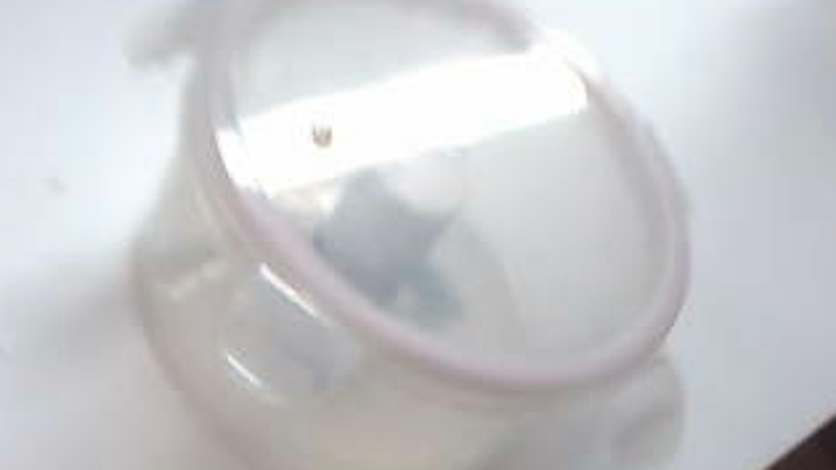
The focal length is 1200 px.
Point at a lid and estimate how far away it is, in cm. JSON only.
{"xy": [420, 152], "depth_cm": 36.6}
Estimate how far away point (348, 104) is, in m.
0.358
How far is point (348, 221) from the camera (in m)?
0.331
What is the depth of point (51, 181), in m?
0.374
